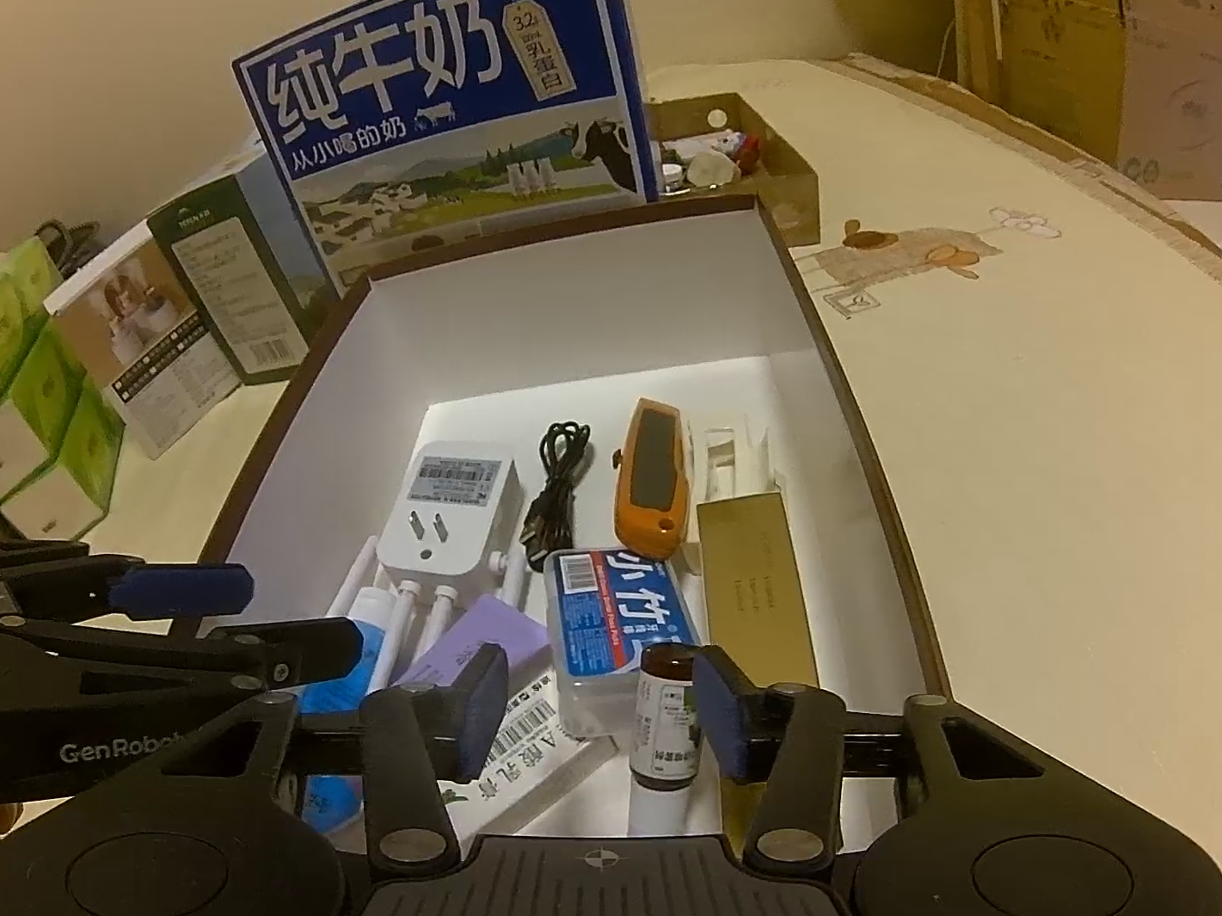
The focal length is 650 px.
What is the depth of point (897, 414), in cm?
35.4
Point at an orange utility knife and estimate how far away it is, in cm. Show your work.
Pixel: (652, 482)
Edge pixels: (617, 480), (686, 478)
Size in pixels = sqrt((686 - 617)**2 + (480 - 478)**2) = 69 px
Actual size ~ 3.2 cm
Depth = focal length * actual size / size in pixels = 650 * 3.2 / 69 = 30.1 cm
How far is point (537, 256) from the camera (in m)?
0.356
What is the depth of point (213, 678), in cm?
11.9
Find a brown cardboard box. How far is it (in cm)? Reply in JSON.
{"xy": [785, 180], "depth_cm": 45.2}
